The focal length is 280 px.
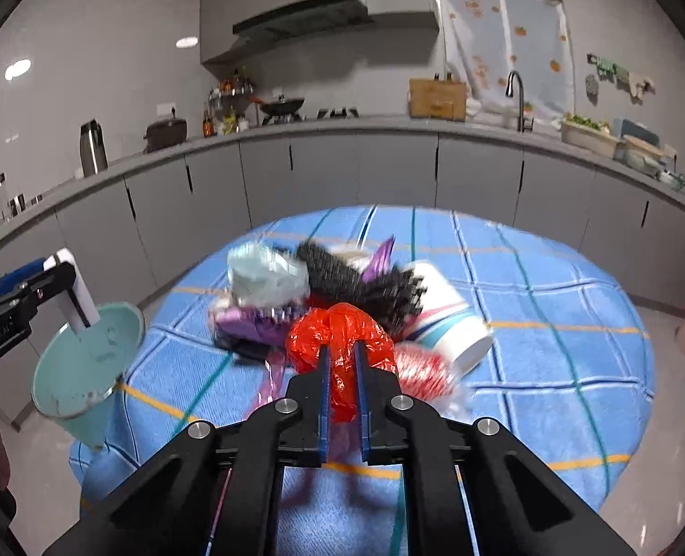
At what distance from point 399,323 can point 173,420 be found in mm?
181

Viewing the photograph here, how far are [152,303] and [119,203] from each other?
0.58m

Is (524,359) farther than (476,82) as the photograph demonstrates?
No

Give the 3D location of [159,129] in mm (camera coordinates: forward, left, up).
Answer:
(1262, 1096, 899)

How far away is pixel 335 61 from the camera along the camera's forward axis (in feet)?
5.27

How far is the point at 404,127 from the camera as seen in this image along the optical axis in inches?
47.76

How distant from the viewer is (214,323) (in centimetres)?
22.6

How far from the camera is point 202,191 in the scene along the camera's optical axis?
4.813 ft

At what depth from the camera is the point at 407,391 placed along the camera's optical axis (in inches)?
5.90

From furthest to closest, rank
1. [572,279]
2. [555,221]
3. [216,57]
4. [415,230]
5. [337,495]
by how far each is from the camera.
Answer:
[216,57], [555,221], [415,230], [572,279], [337,495]

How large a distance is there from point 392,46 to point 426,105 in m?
0.52

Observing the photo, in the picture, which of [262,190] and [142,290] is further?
[262,190]

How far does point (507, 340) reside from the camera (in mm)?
232

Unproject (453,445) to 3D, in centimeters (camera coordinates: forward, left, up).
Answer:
(6.6, -3.2, -4.8)

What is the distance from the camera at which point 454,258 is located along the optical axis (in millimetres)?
373

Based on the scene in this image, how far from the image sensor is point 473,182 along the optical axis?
1218mm

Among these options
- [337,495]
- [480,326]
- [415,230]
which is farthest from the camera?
[415,230]

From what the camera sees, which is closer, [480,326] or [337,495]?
[337,495]

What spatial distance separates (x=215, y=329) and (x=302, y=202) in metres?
1.55

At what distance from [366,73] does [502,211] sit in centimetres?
130.9

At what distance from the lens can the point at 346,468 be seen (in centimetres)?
14.5

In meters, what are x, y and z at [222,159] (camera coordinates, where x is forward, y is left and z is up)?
(1.538, 0.748, 0.743)

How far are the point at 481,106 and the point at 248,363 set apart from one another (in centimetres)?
194.3
